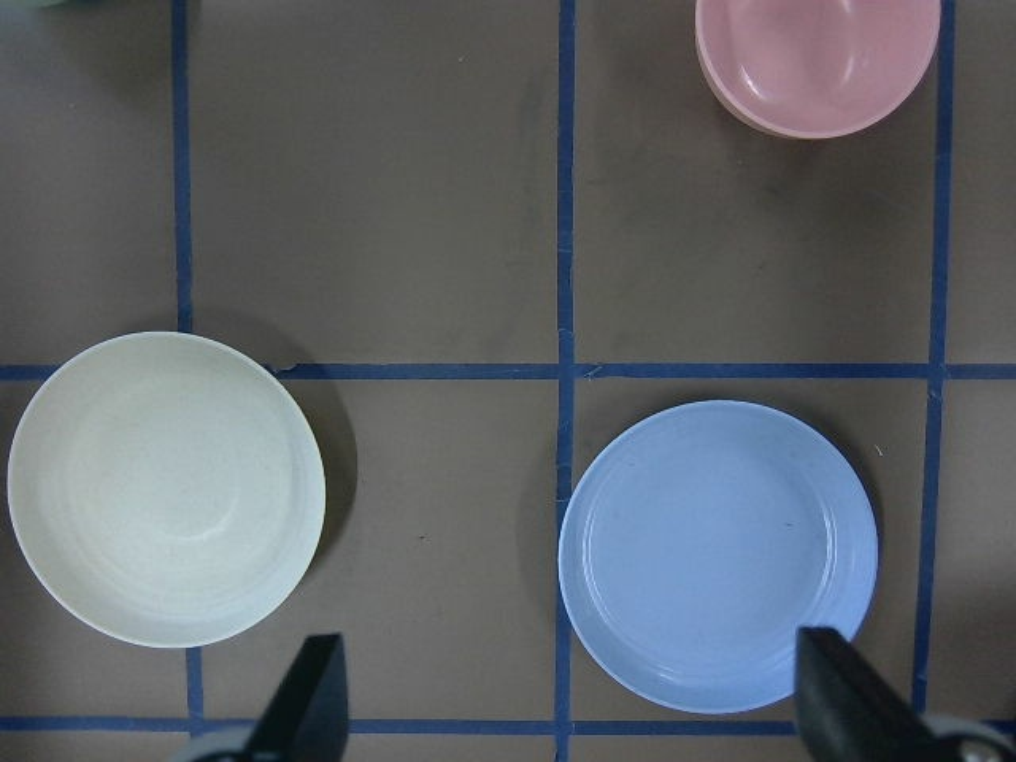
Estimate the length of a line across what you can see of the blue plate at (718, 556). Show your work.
Real size ≈ 20.5 cm
Edge pixels: (597, 664), (832, 446)
Apparent size = √((832 - 597)² + (664 - 446)²) = 321 px
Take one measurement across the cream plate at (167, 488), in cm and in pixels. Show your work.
Real size ≈ 20.0 cm
Edge pixels: (166, 332), (166, 648)
Apparent size = 648 - 332 = 316 px
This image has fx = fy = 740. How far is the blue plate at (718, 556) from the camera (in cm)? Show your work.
Depth = focal length × real size / apparent size = 740 × 20.5 / 321 = 47.3 cm
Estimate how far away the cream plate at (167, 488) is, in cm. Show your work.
Depth = focal length × real size / apparent size = 740 × 20.0 / 316 = 46.8 cm
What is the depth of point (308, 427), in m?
0.455
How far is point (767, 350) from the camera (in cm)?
48.0
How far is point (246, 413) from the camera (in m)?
0.473
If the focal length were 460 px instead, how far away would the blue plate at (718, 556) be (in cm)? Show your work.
Depth = focal length × real size / apparent size = 460 × 20.5 / 321 = 29.4 cm
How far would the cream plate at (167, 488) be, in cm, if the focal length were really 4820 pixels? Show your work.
Depth = focal length × real size / apparent size = 4820 × 20.0 / 316 = 305.1 cm
